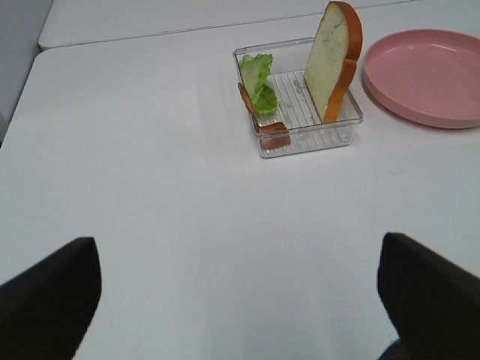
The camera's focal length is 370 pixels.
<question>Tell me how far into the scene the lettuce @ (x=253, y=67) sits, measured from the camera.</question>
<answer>519 millimetres.</answer>
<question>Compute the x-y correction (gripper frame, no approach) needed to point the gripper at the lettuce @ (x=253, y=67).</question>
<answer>27 millimetres right, 14 millimetres up.</answer>
